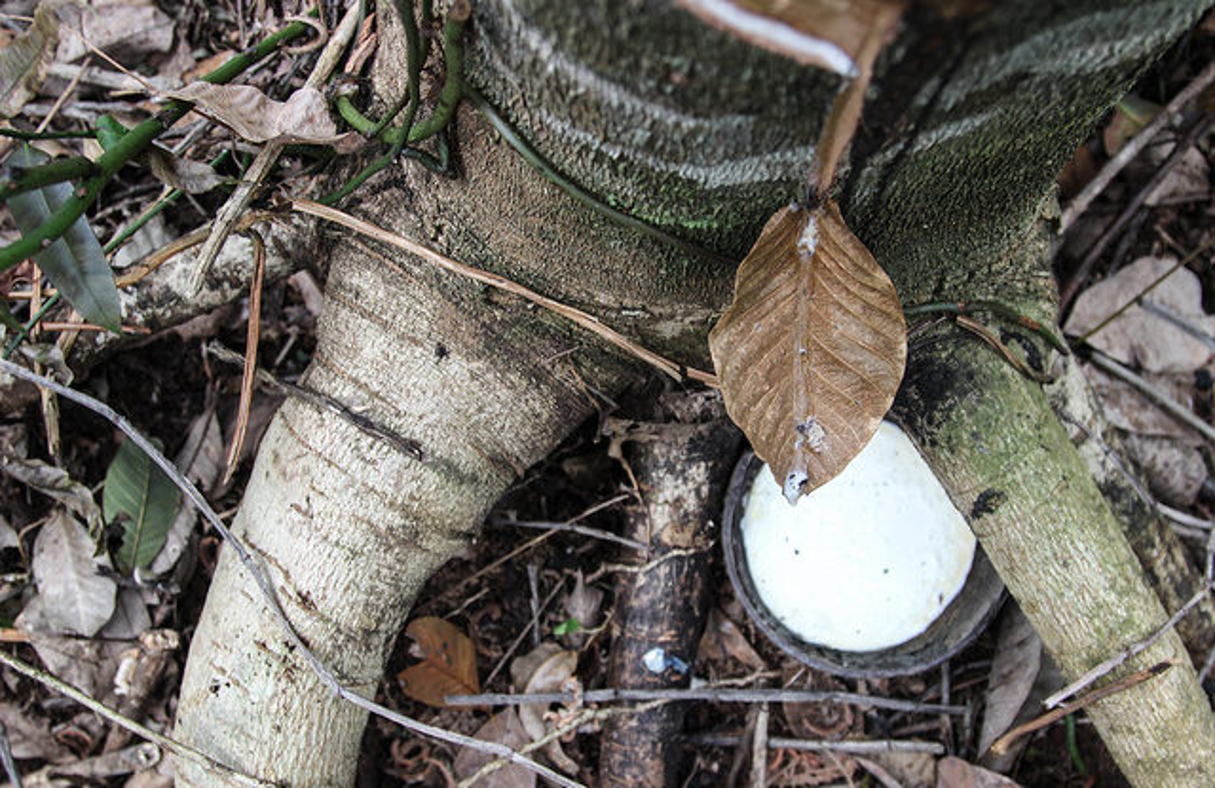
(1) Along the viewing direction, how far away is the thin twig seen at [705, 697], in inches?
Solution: 24.2 in
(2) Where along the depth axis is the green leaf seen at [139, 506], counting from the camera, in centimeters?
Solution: 60.7 cm
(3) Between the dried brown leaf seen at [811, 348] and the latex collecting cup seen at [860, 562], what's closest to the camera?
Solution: The dried brown leaf
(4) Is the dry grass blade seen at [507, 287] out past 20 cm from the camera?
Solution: Yes
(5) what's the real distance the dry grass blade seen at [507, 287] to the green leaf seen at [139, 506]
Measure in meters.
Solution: 0.251 m
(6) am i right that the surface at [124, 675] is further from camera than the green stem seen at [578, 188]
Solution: Yes
